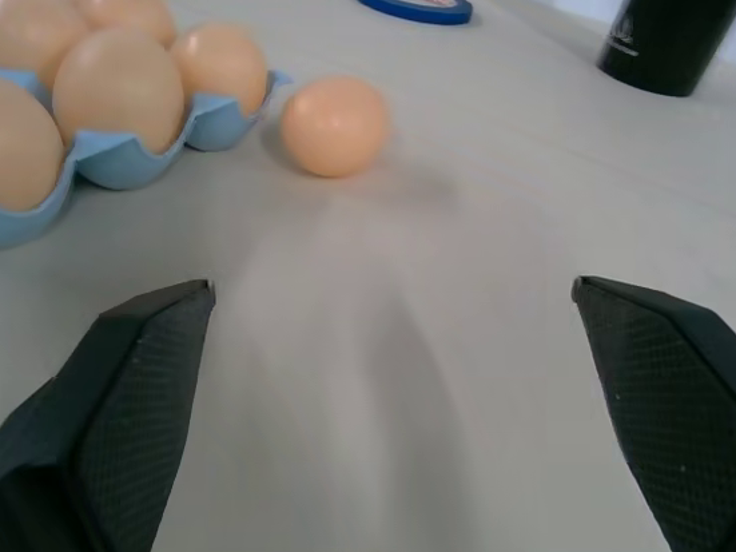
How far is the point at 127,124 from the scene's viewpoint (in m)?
0.18

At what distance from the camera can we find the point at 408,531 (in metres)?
0.12

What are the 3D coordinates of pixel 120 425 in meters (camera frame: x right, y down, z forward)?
(-0.030, 0.018, 0.064)

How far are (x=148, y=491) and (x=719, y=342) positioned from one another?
0.08 metres

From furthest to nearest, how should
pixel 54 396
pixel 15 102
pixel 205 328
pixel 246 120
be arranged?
pixel 246 120 > pixel 15 102 > pixel 205 328 > pixel 54 396

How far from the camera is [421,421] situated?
0.14 m

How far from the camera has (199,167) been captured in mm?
218

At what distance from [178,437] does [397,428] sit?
0.07m

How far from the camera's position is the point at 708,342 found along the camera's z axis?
7.0cm

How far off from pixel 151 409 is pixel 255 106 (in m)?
0.17

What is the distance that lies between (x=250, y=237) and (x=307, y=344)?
0.177ft

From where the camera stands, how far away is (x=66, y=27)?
195mm

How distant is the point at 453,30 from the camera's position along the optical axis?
46.5 centimetres

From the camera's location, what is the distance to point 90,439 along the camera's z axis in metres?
0.06

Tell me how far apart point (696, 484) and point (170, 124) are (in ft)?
0.60

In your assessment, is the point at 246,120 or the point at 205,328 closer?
the point at 205,328

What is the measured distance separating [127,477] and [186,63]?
0.582 feet

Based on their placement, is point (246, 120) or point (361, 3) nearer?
point (246, 120)

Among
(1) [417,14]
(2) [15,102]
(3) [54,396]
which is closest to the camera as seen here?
(3) [54,396]

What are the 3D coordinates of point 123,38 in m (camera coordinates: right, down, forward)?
(-0.084, -0.082, 0.180)

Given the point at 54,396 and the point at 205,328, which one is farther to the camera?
the point at 205,328

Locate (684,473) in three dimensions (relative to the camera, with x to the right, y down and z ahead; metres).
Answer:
(0.043, 0.027, 0.070)

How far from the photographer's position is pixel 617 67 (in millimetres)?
425
